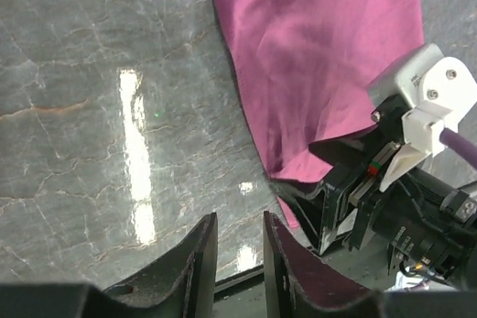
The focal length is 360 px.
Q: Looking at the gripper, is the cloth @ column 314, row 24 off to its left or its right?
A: Right, that's it.
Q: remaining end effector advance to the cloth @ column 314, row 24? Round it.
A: Approx. 24 centimeters.
